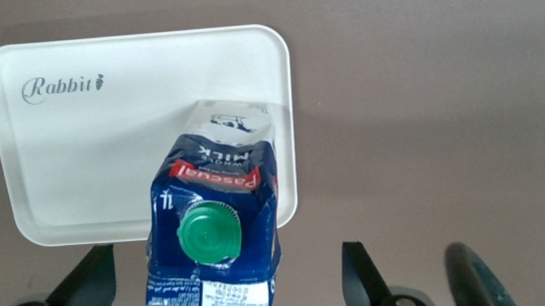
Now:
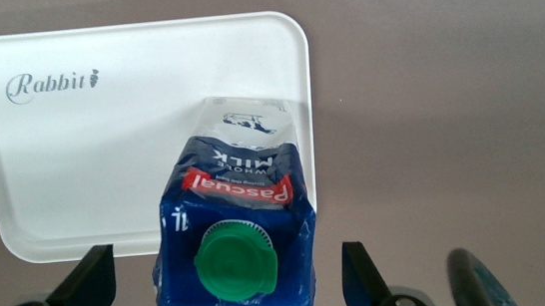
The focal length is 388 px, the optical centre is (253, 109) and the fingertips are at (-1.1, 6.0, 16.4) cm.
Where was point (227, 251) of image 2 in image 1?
[203, 225]
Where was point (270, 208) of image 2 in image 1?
[239, 192]
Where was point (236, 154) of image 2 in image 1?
[218, 150]
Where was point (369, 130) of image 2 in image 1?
[345, 130]
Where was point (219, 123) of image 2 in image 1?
[206, 123]
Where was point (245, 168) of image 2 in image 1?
[224, 161]
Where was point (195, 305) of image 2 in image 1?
[177, 268]
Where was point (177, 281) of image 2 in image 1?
[163, 249]
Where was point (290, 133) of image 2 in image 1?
[268, 132]
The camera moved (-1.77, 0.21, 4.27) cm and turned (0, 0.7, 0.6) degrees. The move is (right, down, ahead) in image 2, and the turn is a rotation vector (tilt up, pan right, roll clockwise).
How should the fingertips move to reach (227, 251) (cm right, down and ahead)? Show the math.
Same point in image 1: (203, 225)
Lens distortion: small
Corrected for the turn = (203, 225) rotated by (0, -0.7, -0.6) degrees = (199, 226)
Parallax in x = 199 - 227 = -28 px
Pixels from centre = 199 - 253 = -54 px
Depth = (focal length * move right - pixels from centre * move ahead) / parallax = (388 * (-1.77) - (-54) * 4.27) / (-28) = (-686.76 - (-230.58)) / (-28) = -456.18 / (-28) = 16.3 cm
Right of the camera = (x - centre x) * depth / focal length = (227 - 253) * 16.3 / 388 = -1.1 cm
Down from the camera = (y - centre y) * depth / focal length = (251 - 109) * 16.3 / 388 = 6.0 cm
From the fingertips = (right, down, depth) - fingertips = (-1.1, 6.0, 16.3) - (-1.1, 6.0, 16.4) = (0.0, 0.0, -0.1) cm
Would the fingertips close on that exact spot? yes
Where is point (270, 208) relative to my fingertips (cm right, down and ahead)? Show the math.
Same point in image 1: (239, 192)
Lens distortion: small
Corrected for the turn = (239, 192) rotated by (0, -0.7, -0.6) degrees = (235, 192)
Parallax in x = 235 - 270 = -35 px
Pixels from centre = 235 - 253 = -18 px
Depth = (focal length * move right - pixels from centre * move ahead) / parallax = (388 * (-1.77) - (-18) * 4.27) / (-35) = (-686.76 - (-76.86)) / (-35) = -609.9 / (-35) = 17.4 cm
Right of the camera = (x - centre x) * depth / focal length = (270 - 253) * 17.4 / 388 = 0.8 cm
Down from the camera = (y - centre y) * depth / focal length = (208 - 109) * 17.4 / 388 = 4.4 cm
From the fingertips = (right, down, depth) - fingertips = (0.8, 4.4, 17.4) - (-1.1, 6.0, 16.4) = (1.9, -1.6, 1.0) cm
Would the fingertips close on that exact spot? maybe
